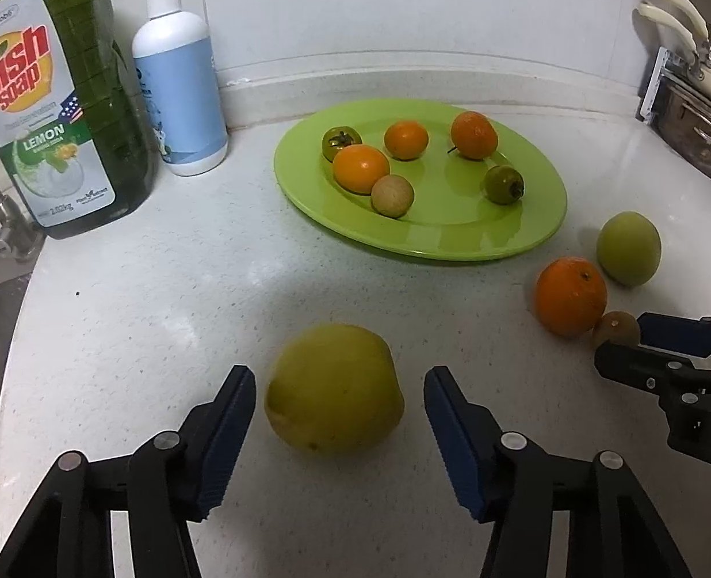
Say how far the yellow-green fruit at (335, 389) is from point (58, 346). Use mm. 177mm
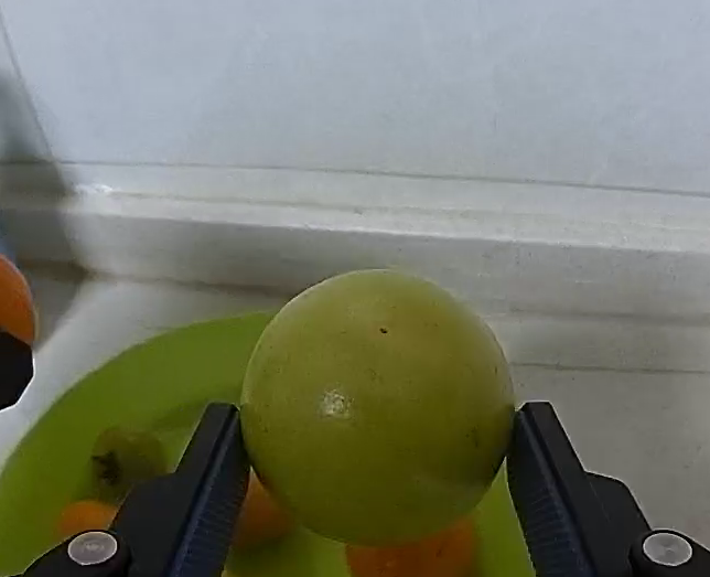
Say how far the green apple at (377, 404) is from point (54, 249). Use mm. 291mm
